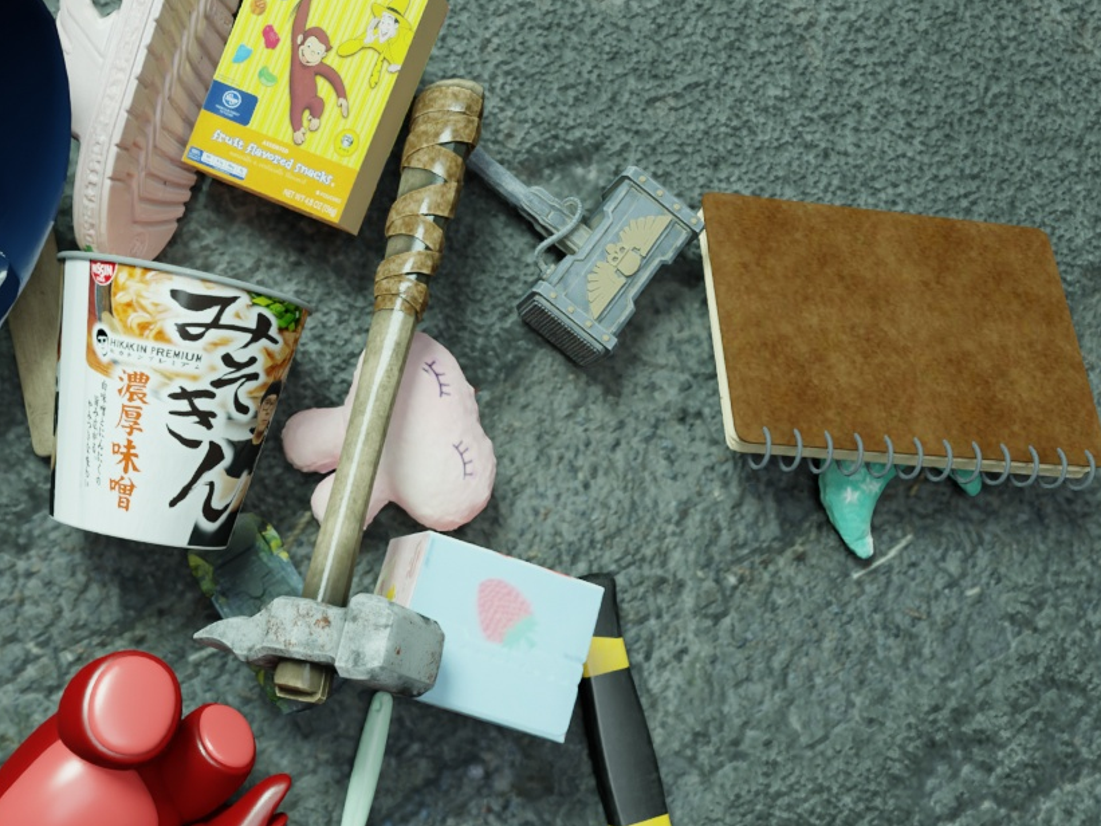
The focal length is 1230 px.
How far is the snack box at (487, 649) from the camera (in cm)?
61.5
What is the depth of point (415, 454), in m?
0.617
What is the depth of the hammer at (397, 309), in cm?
59.3
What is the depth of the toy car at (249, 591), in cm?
62.7
